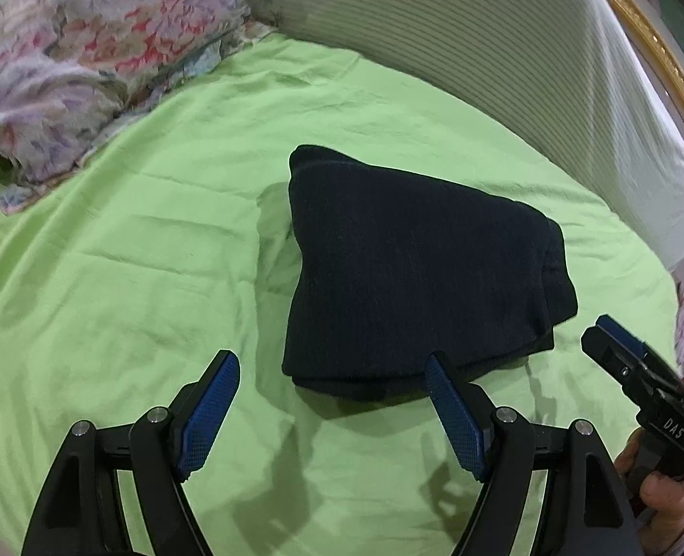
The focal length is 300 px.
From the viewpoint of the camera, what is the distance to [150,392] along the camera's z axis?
0.547 feet

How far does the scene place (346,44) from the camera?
37.2cm

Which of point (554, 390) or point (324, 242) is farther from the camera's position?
point (554, 390)

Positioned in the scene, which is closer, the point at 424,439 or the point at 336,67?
the point at 424,439

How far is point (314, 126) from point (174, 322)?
0.258 meters

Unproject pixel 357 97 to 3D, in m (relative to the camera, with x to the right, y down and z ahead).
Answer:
(0.023, -0.240, 0.340)

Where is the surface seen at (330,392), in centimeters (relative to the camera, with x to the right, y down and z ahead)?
(-0.6, 6.6, 16.1)

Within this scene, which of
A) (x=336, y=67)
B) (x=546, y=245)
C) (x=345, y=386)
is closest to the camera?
(x=345, y=386)

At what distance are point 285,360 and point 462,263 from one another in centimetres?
13.3

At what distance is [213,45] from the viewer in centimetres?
30.3

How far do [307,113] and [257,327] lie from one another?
257 mm

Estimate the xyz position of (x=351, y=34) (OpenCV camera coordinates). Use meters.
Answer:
(0.018, -0.387, 0.353)

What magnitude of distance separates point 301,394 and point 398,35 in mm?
495

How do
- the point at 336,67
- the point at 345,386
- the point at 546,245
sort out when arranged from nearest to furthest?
the point at 345,386 < the point at 546,245 < the point at 336,67

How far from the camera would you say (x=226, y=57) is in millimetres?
318

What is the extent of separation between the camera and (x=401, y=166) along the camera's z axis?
1.067 ft

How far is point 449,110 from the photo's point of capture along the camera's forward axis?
37.8cm

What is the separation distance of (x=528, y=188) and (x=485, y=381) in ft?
1.040

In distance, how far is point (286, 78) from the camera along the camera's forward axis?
317mm

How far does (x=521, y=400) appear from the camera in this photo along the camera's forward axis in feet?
0.785

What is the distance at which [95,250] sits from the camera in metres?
0.185

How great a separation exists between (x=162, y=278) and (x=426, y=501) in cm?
27.8

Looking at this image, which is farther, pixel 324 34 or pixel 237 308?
pixel 324 34
